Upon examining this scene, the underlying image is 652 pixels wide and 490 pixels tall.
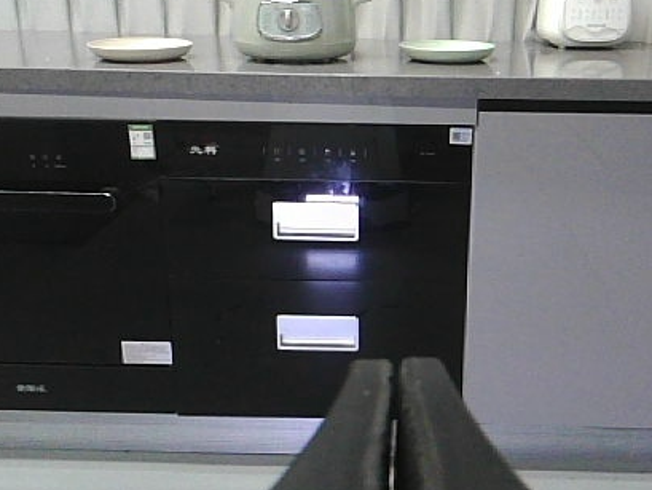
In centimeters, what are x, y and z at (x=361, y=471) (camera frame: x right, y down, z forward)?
(0.4, 2.4, 8.5)

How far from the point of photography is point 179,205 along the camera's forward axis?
152.6 centimetres

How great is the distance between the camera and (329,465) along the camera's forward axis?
8.7cm

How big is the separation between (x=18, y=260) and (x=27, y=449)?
437 mm

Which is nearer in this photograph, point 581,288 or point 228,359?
point 581,288

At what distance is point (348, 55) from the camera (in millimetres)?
1658

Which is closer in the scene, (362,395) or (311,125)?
(362,395)

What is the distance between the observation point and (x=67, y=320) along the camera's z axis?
1.634 metres

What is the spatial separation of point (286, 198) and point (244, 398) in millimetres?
447

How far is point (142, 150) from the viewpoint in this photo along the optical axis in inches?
58.89

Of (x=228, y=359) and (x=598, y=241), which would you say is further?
(x=228, y=359)

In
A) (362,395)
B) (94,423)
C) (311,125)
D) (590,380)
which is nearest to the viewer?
(362,395)

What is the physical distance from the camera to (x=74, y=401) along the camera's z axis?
170.9cm

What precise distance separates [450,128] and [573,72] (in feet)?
0.832

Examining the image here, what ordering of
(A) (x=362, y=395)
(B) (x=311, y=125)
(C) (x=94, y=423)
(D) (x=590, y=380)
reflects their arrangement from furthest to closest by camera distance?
1. (C) (x=94, y=423)
2. (D) (x=590, y=380)
3. (B) (x=311, y=125)
4. (A) (x=362, y=395)

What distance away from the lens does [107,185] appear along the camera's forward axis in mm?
1528

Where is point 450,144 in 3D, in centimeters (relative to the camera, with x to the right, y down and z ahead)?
(22.7, -18.3, 142.5)

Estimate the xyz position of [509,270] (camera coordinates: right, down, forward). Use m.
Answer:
(0.352, 0.050, 1.495)

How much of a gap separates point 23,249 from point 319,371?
0.618 m

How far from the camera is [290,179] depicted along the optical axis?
1484 millimetres

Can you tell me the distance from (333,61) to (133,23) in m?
0.726

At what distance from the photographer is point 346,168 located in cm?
146.5

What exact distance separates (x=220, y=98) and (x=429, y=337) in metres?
0.612
